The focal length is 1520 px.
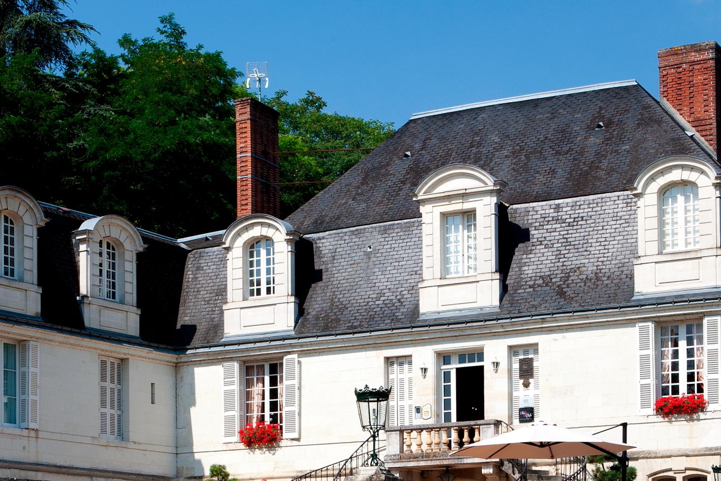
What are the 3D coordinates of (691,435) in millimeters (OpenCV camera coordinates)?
(5376, 3165, 24863)

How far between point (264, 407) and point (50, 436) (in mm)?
4499

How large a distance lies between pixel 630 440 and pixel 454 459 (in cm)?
293

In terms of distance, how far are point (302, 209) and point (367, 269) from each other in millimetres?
2926

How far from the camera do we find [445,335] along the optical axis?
26.4 meters

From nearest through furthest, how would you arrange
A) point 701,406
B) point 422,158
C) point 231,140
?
point 701,406, point 422,158, point 231,140

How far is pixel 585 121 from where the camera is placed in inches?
1147

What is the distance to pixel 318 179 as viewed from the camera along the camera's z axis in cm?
4420

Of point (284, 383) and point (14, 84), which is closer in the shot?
point (284, 383)

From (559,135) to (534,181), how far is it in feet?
4.69

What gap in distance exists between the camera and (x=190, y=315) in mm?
28521

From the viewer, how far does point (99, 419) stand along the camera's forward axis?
85.1 feet

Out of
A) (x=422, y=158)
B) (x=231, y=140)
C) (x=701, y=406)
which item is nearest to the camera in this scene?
(x=701, y=406)

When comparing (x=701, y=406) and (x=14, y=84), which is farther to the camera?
(x=14, y=84)

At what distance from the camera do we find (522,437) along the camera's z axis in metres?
22.1

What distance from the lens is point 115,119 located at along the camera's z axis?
1417 inches

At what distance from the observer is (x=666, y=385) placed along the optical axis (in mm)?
25168

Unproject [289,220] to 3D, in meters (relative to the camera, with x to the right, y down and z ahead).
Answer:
(-1.38, -0.38, 29.35)

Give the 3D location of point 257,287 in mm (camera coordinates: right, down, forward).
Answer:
(-1928, 874, 28278)

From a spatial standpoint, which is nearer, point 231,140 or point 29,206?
point 29,206

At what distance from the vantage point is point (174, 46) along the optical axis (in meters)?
39.7

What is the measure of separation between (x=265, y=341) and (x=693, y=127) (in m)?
8.96

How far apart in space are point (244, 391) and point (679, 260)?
8163 millimetres
